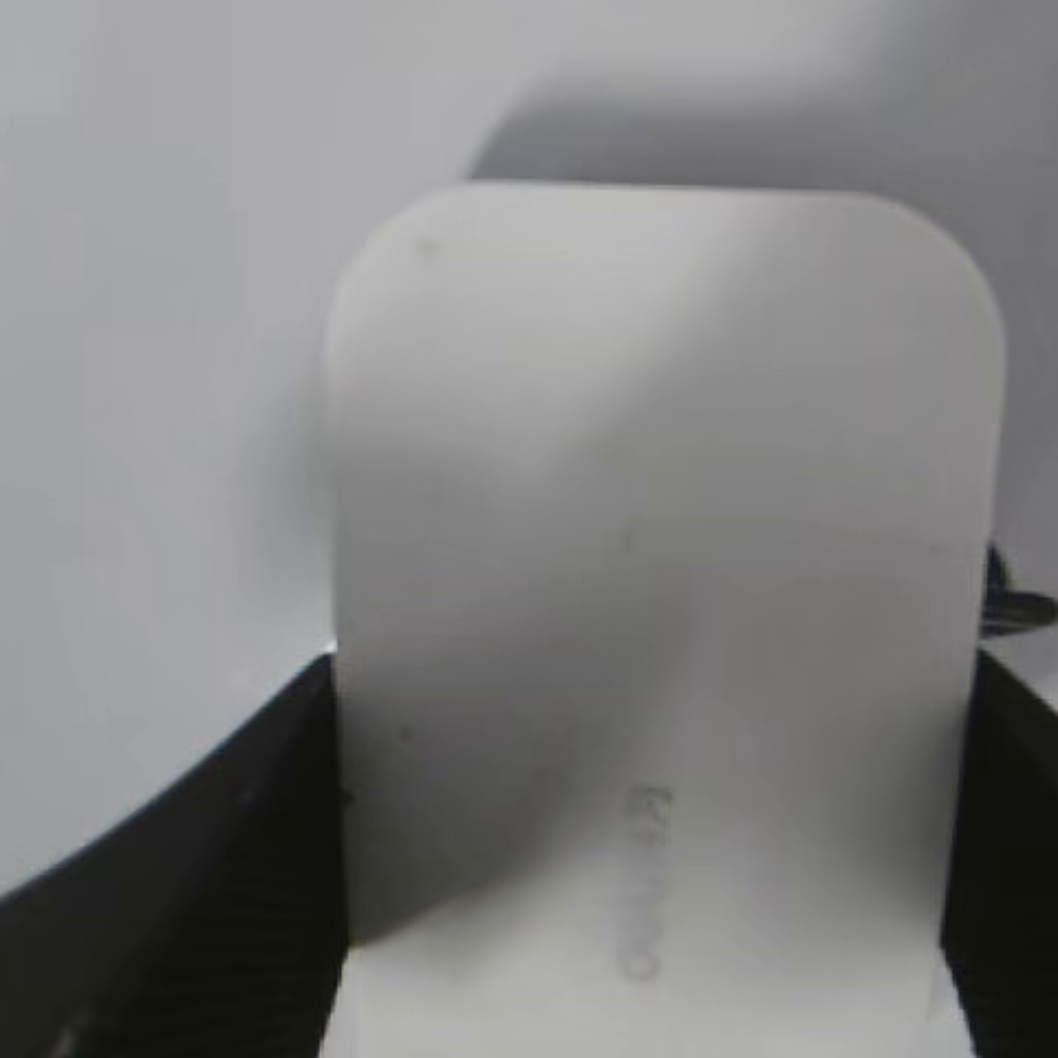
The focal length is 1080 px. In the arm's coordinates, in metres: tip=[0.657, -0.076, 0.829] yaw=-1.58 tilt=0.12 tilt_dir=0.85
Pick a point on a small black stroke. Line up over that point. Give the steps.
Small black stroke: pixel (1017, 600)
Going straight down, the gripper lands at: (642, 715)
Error right in the picture ≈ 0.051 m
Error up in the picture ≈ -0.003 m
Picture right, in the arm's axes = (cos(yaw), sin(yaw)) = (cos(-1.58), sin(-1.58)) = (-0.009, -1.000)
Picture up, in the arm's axes = (-sin(yaw), cos(yaw)) = (1.000, -0.009)
Move = error right × picture right + error up × picture up = 0.051 × (-0.009, -1.000) + (-0.003) × (1.000, -0.009) = (-0.003, -0.051) m
Target = tip + move = (0.657, -0.076) + (-0.003, -0.051) = (0.654, -0.127) m
Distance to move = √((-0.003)² + (-0.051)²) = 0.051 m
Lined up before moving (within 0.02 m)? 0.051 ≥ 0.02, so no
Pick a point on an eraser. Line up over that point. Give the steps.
Eraser: pixel (653, 552)
Going straight down, the gripper lands at: (642, 715)
Error right in the picture ≈ 0.003 m
Error up in the picture ≈ 0.028 m
Picture right, in the arm's axes = (cos(yaw), sin(yaw)) = (cos(-1.58), sin(-1.58)) = (-0.009, -1.000)
Picture up, in the arm's axes = (-sin(yaw), cos(yaw)) = (1.000, -0.009)
Move = error right × picture right + error up × picture up = 0.003 × (-0.009, -1.000) + 0.028 × (1.000, -0.009) = (0.028, -0.003) m
Target = tip + move = (0.657, -0.076) + (0.028, -0.003) = (0.685, -0.079) m
Distance to move = √(0.028² + (-0.003)²) = 0.028 m
Lined up before moving (within 0.02 m)? 0.028 ≥ 0.02, so no
